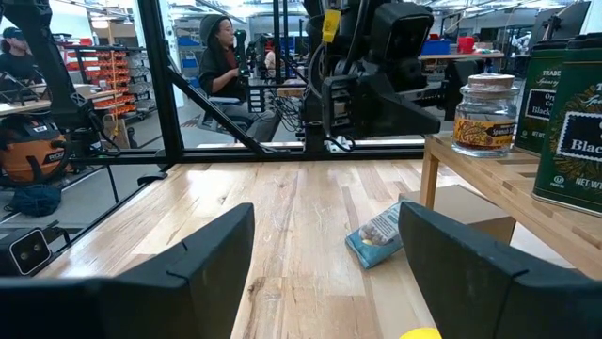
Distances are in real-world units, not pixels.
distance from the spot at 416,284 to the spot at 446,87 is roughly 9 in
Measured in 3D, the distance from the spot at 337,90 to the spot at 71,14 is 203 in.
Measured point to point, the spot at 380,149 and the spot at 105,153 are 30 in apart.
The estimated depth of the spot at 105,153 from the camera is 34 in.
The picture puts the spot at 337,90 at a depth of 11 in.
